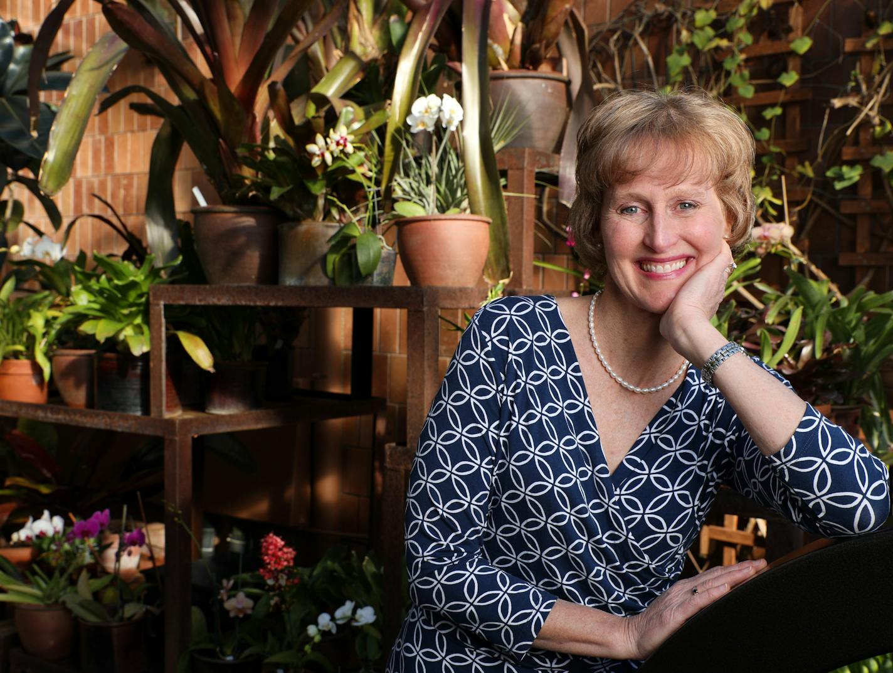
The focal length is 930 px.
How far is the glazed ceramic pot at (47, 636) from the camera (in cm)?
250.8
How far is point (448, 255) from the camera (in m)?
2.004
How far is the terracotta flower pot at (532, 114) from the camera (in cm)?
237.5
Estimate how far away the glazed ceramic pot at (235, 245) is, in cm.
220.5
